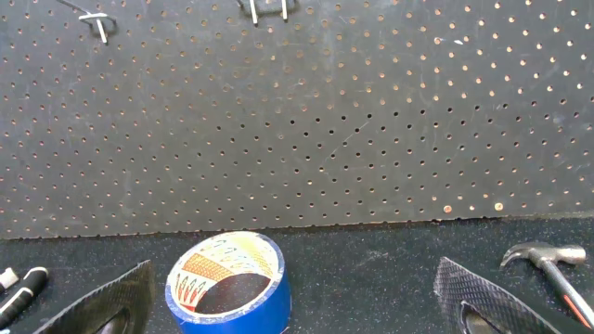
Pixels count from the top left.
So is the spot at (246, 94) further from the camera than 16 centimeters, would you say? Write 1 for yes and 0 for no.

1

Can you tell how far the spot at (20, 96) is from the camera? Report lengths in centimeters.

32.7 centimeters

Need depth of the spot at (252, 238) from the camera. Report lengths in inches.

10.5 inches

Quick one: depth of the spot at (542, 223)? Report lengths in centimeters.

30.7 centimeters

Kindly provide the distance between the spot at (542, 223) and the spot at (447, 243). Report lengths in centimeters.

10.4 centimeters

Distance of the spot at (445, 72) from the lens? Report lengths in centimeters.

28.4 centimeters

